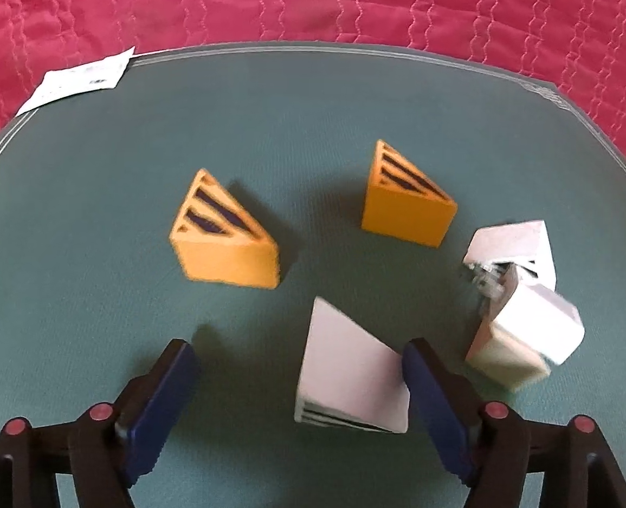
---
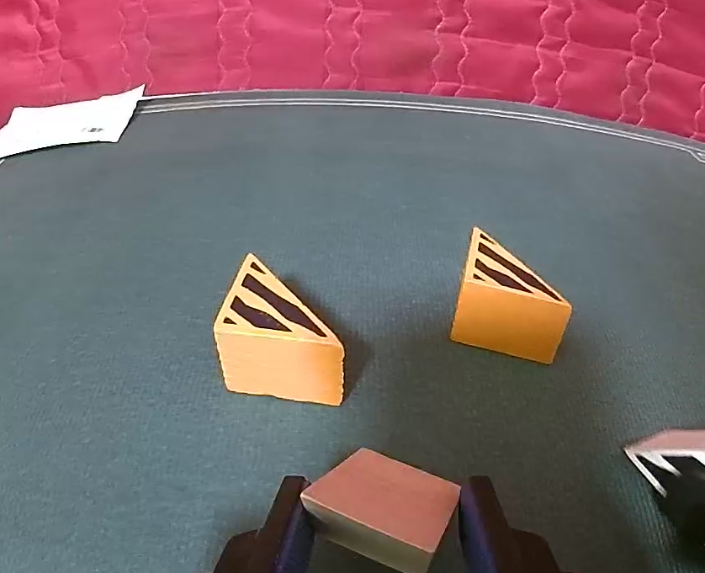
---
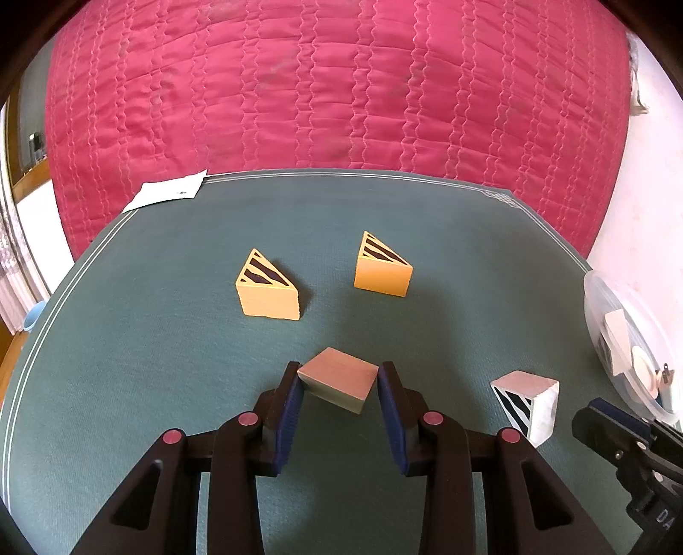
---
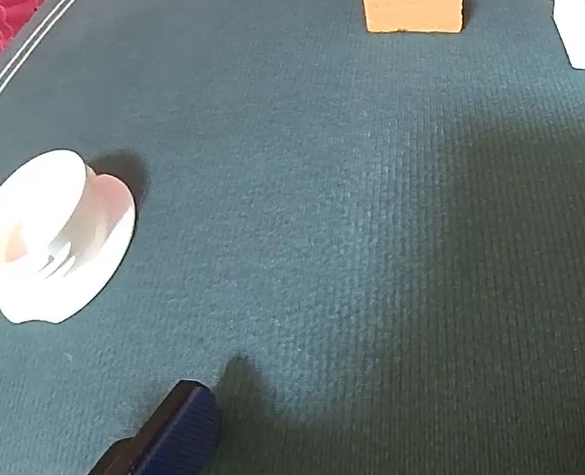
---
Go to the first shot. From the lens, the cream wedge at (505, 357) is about 11 cm away.
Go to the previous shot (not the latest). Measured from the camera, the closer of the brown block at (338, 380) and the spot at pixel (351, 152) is the brown block at (338, 380).
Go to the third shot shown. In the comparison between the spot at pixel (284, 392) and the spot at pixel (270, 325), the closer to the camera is the spot at pixel (284, 392).
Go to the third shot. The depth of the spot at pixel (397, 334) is 18 cm.
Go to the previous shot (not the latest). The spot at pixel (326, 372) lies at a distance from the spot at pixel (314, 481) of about 6 cm.
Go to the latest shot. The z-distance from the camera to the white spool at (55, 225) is 14 cm.
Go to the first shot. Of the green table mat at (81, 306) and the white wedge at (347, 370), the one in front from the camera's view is the white wedge.
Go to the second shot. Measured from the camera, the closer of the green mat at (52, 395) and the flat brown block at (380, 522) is the flat brown block.
